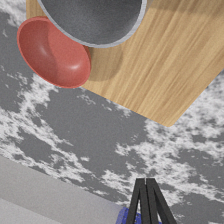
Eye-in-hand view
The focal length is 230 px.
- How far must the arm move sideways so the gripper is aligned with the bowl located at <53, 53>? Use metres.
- Approximately 0.102 m left.
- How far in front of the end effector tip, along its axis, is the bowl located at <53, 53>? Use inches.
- 9.3 in ahead.
